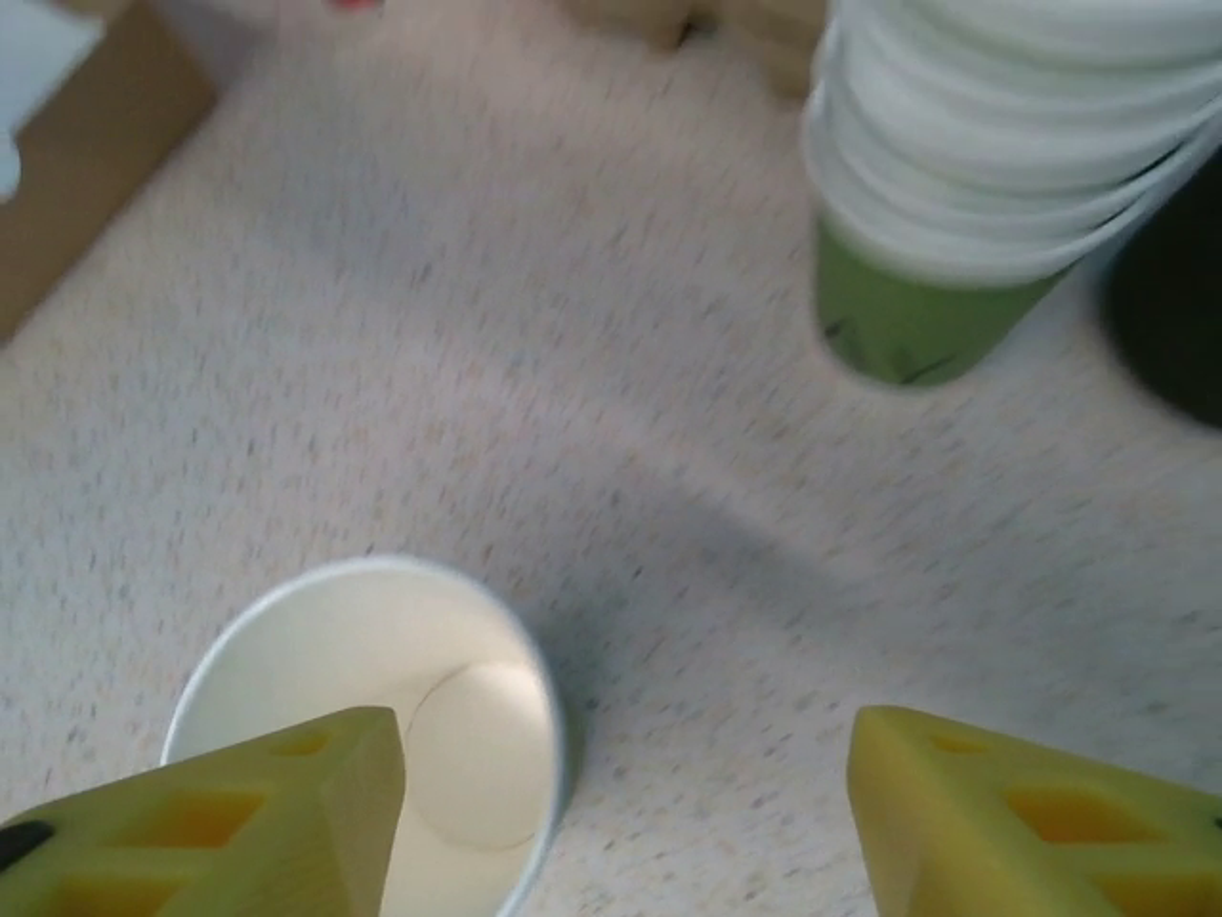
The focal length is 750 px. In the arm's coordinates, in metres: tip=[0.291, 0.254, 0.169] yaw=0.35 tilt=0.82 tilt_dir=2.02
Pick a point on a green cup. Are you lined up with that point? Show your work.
Green cup: at (905, 333)
Where the gripper would land if lowered vertically: (681, 742)
Gap right in the image ~ 0.076 m
Gap up in the image ~ 0.115 m
Image right, in the arm's axes = (cos(yaw), sin(yaw)) = (cos(0.35), sin(0.35)) = (0.939, 0.343)
Image up, in the arm's axes = (-sin(yaw), cos(yaw)) = (-0.343, 0.939)
Move = gap right * image right + gap up * image up = 0.076 * (0.939, 0.343) + 0.115 * (-0.343, 0.939) = (0.032, 0.134) m
New position = tip + move = (0.291, 0.254) + (0.032, 0.134) = (0.323, 0.388) m
Length of the move = sqrt(0.032**2 + 0.134**2) = 0.138 m
Lined up (within 0.02 m)? 0.138 >= 0.02, so no
